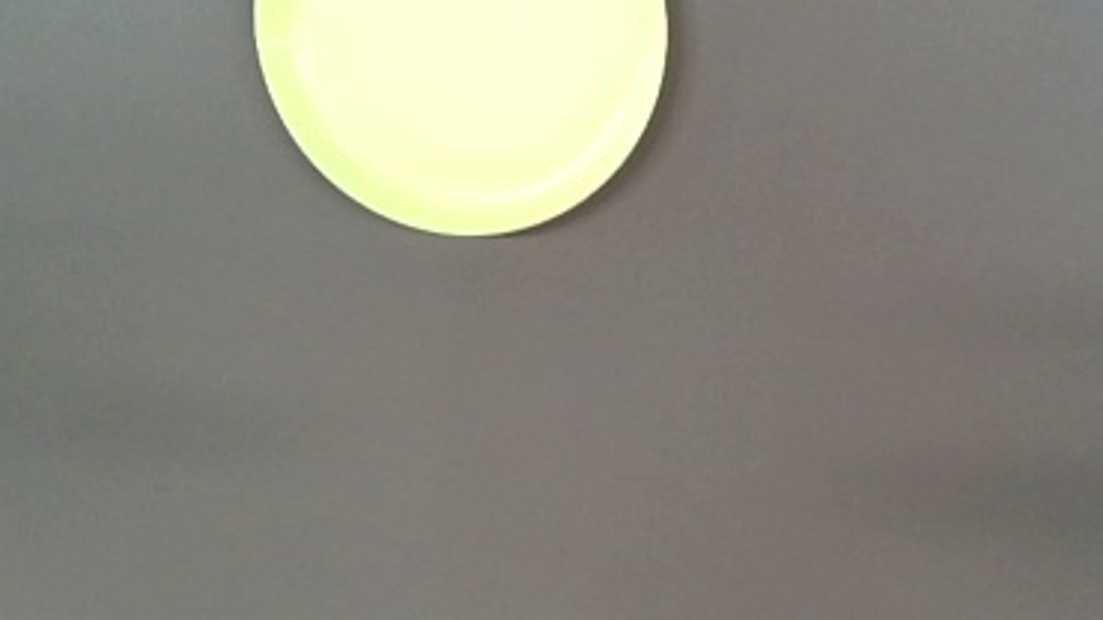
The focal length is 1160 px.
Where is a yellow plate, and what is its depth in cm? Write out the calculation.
Pixel: (460, 25)
Edge pixels: (254, 22), (666, 22)
Apparent size = 666 - 254 = 412 px
Physical size ~ 18.6 cm
Distance = focal length * physical size / apparent size = 1160 * 18.6 / 412 = 52.4 cm
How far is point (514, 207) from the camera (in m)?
0.543
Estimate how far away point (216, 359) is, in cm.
57.8
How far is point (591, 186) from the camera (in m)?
0.536
